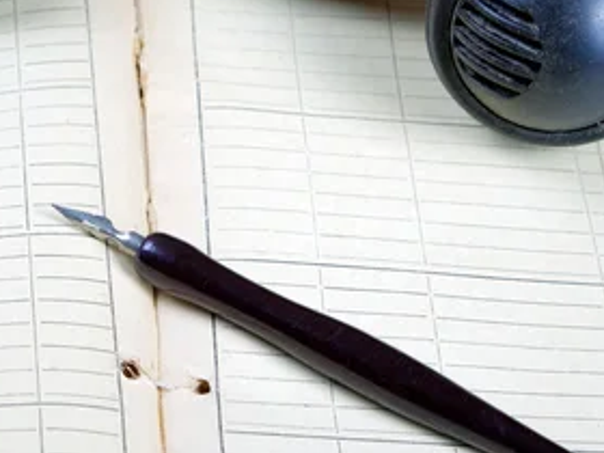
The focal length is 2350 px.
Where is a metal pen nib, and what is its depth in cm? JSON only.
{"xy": [104, 229], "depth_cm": 56.9}
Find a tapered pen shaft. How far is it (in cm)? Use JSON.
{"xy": [372, 369], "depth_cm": 55.2}
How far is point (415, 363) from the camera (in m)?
0.555
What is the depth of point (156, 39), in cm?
61.1
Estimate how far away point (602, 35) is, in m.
0.562
